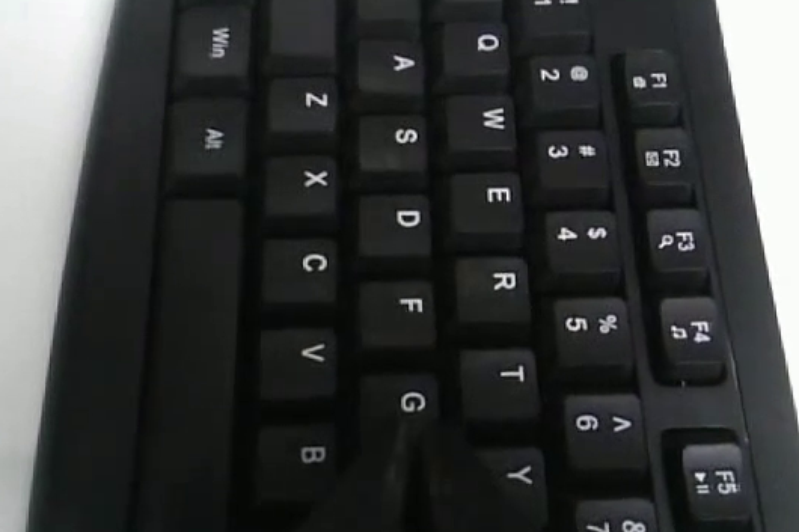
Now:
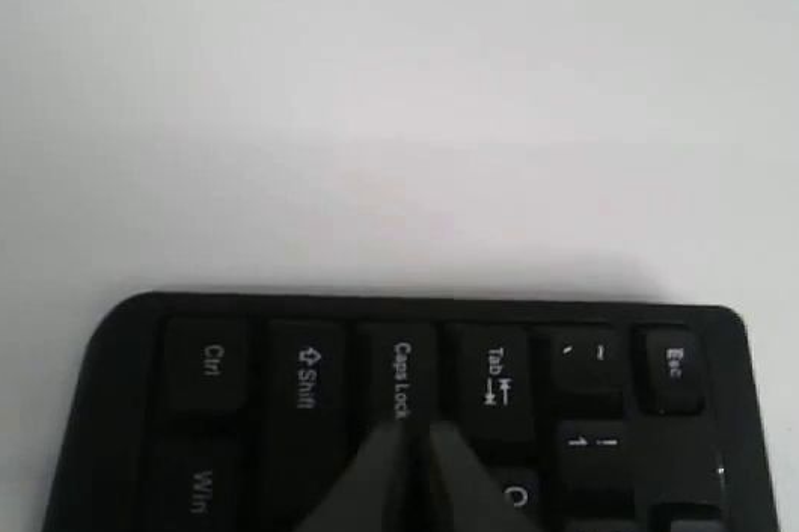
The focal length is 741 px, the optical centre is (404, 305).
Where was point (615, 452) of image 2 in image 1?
[577, 11]
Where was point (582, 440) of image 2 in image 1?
[547, 2]
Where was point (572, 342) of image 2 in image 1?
out of view
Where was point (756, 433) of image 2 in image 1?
[707, 0]
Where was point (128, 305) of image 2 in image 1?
out of view
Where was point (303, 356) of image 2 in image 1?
out of view
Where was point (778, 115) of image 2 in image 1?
out of view
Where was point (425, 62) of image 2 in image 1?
out of view
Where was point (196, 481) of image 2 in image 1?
[216, 38]
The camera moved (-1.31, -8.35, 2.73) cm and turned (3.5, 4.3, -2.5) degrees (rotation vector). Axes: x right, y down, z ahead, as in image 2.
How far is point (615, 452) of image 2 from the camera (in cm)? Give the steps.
Same point in image 1: (577, 11)
Lens distortion: small
Corrected for the turn = (577, 11) rotated by (-3.5, -4.3, 2.5) degrees = (527, 72)
Parallax in y = 72 - 452 = -380 px
Pixels from centre = 72 - 305 = -233 px
Depth = (focal length × move down - pixels from centre × move ahead) / parallax = (741 × (-8.35) - (-233) × 2.73) / (-380) = (-6187.35 - (-636.09)) / (-380) = -5551.26 / (-380) = 14.6 cm
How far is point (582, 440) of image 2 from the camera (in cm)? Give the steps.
Same point in image 1: (547, 2)
Lens distortion: small
Corrected for the turn = (547, 2) rotated by (-3.5, -4.3, 2.5) degrees = (499, 62)
Parallax in y = 62 - 440 = -378 px
Pixels from centre = 62 - 305 = -243 px
Depth = (focal length × move down - pixels from centre × move ahead) / parallax = (741 × (-8.35) - (-243) × 2.73) / (-378) = (-6187.35 - (-663.39)) / (-378) = -5523.96 / (-378) = 14.6 cm
